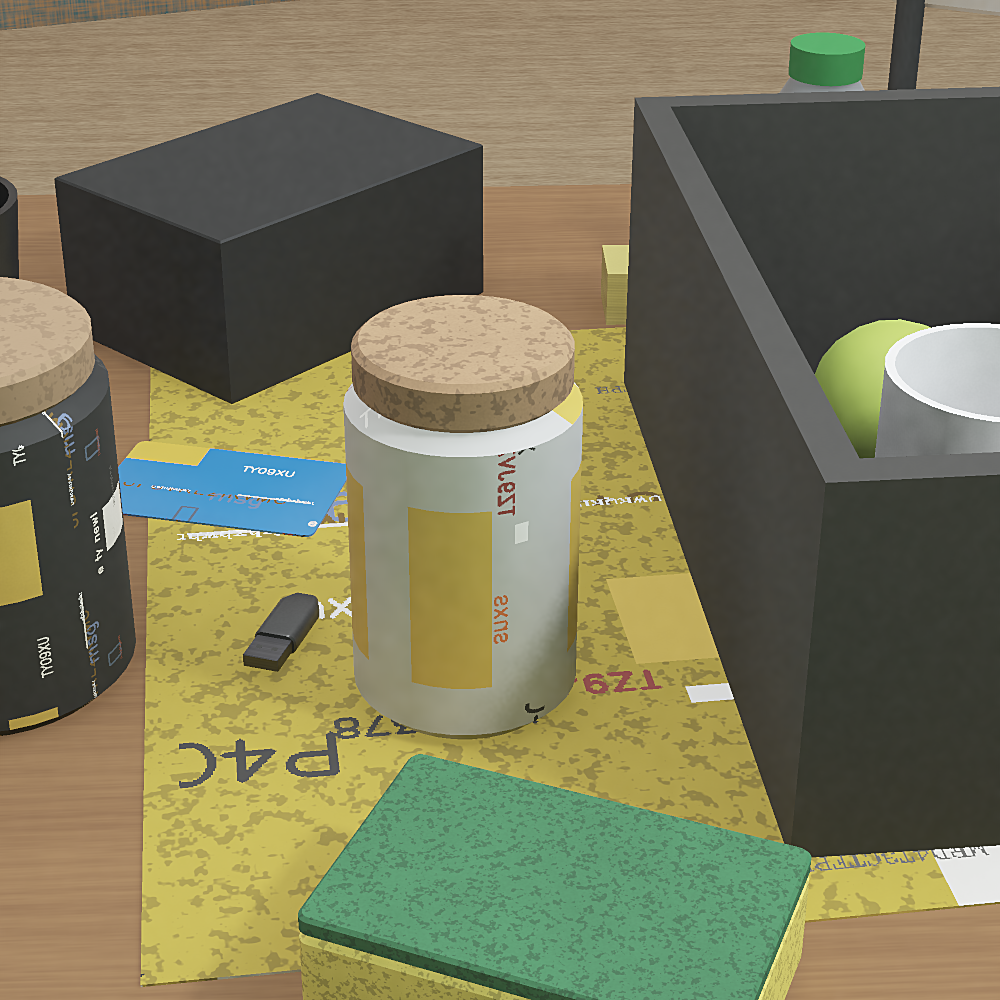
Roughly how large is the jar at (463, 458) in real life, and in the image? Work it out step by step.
True size ≈ 13.2 cm
Opposite edges: (463, 295), (463, 738)
Apparent size = 738 − 295 = 443 px
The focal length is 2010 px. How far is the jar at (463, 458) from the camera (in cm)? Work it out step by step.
Depth = focal length × true size ÷ apparent size = 2010 × 13.2 ÷ 443 = 59.9 cm
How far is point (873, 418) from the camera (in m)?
0.694
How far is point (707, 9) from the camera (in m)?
4.044
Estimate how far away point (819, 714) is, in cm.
53.5
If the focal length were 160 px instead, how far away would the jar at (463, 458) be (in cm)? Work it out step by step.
Depth = focal length × true size ÷ apparent size = 160 × 13.2 ÷ 443 = 4.8 cm
